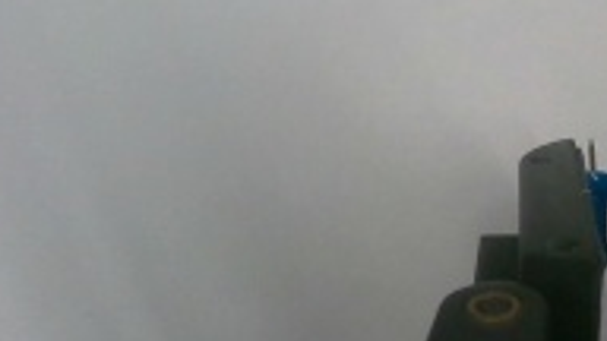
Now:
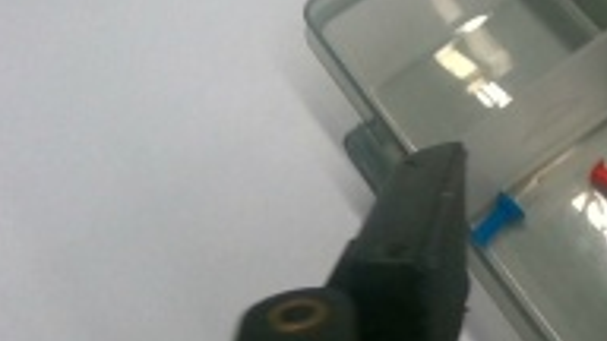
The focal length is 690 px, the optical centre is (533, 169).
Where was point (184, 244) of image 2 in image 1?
out of view
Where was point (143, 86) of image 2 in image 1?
out of view
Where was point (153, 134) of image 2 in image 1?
out of view
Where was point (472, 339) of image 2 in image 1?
out of view
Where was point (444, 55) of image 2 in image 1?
out of view
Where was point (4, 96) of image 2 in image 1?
out of view
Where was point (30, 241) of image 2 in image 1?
out of view
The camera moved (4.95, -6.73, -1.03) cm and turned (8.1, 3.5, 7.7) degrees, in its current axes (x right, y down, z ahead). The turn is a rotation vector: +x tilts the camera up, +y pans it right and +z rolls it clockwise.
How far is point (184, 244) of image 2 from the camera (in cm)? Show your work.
Same point in image 1: out of view, so can't triangulate
Depth by eye ≈ 17.5 cm
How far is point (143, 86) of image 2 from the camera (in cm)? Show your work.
Same point in image 1: out of view, so can't triangulate
Depth by eye ≈ 19.2 cm
